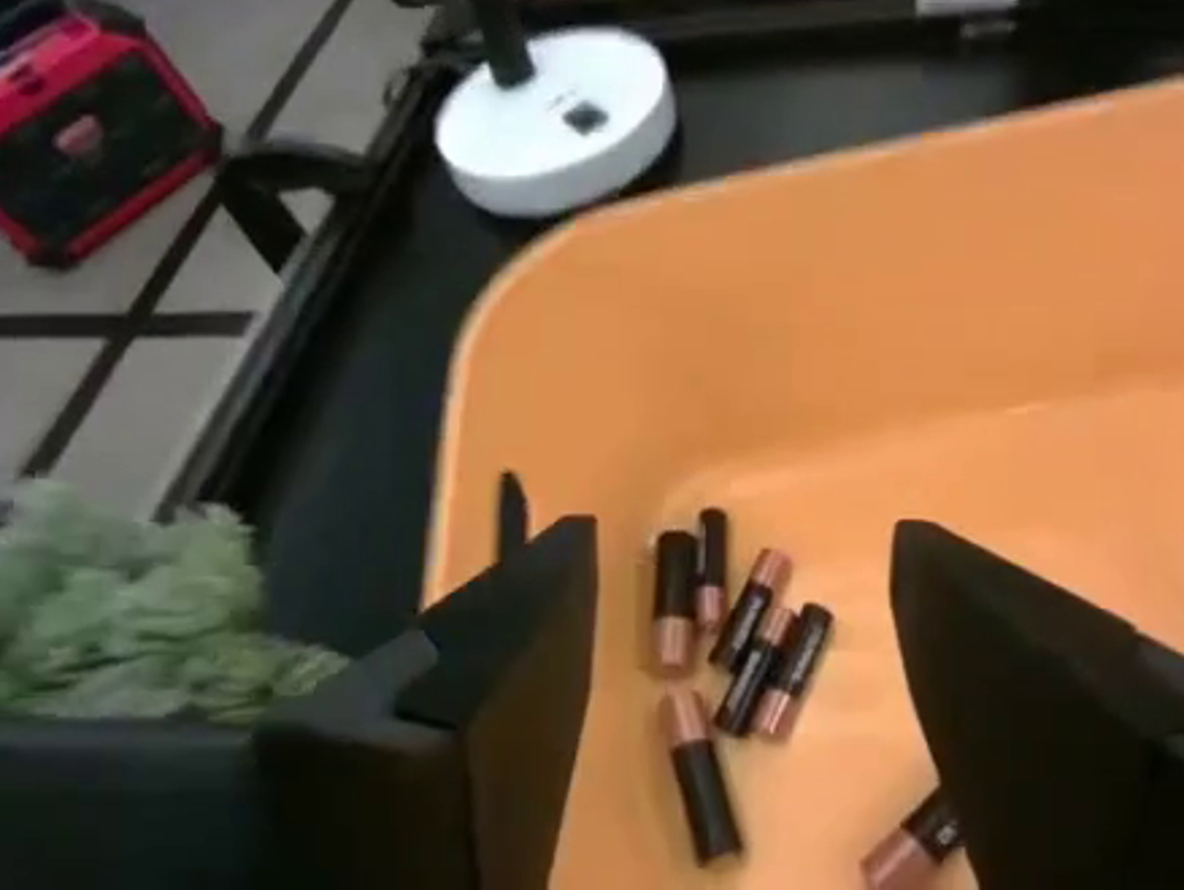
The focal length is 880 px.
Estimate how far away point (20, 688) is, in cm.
21.4
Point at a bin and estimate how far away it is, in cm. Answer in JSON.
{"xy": [1109, 325], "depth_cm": 30.5}
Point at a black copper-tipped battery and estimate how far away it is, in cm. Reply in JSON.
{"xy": [766, 577], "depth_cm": 30.7}
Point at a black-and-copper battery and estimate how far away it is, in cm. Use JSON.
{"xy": [760, 658], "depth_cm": 29.2}
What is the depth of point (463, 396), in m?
0.232
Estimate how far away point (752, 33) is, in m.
0.530
